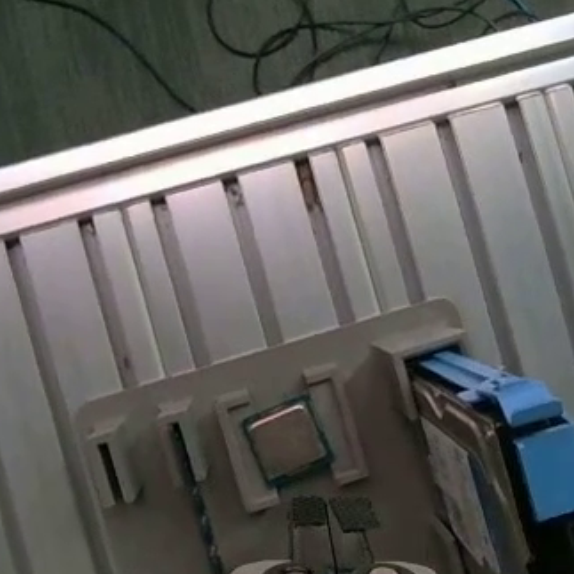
| width of the small square silver processor chip | 3.4cm |
| the small square silver processor chip camera range | 35.5cm |
